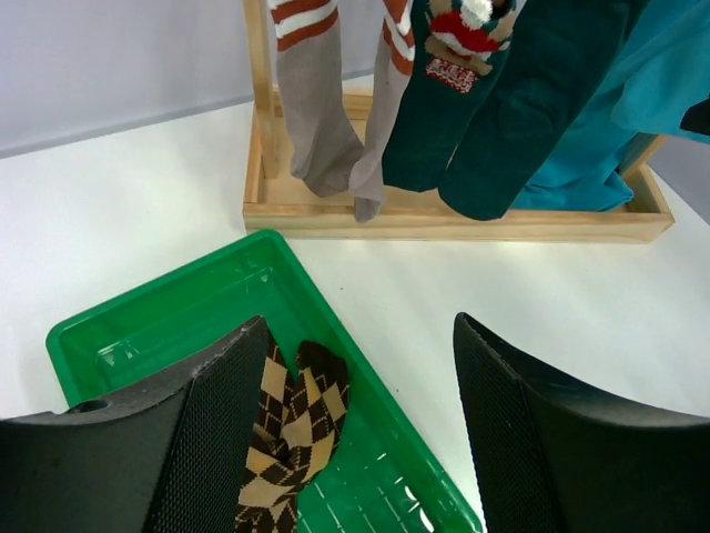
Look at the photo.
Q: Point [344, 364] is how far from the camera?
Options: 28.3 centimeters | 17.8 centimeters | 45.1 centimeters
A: 45.1 centimeters
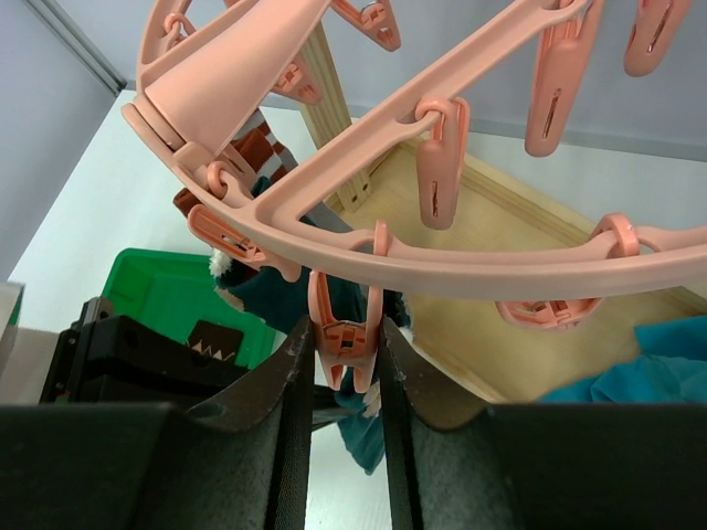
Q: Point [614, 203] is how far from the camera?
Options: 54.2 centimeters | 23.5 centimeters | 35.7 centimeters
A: 54.2 centimeters
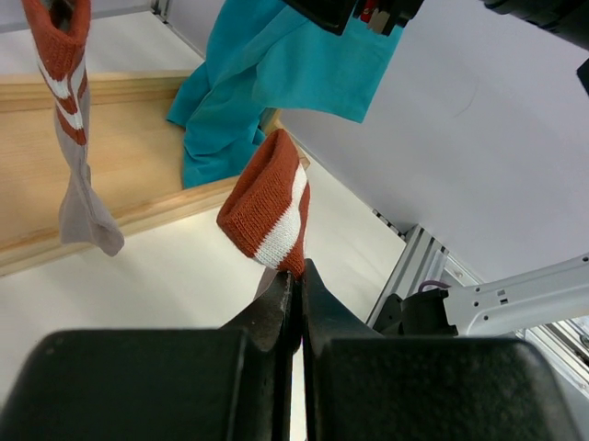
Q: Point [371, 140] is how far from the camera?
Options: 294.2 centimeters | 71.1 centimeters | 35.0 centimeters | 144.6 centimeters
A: 71.1 centimeters
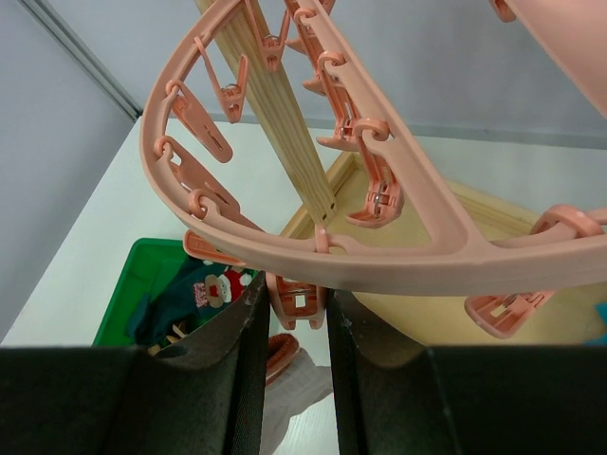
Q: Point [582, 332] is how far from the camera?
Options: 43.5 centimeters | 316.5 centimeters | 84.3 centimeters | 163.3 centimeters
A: 43.5 centimeters
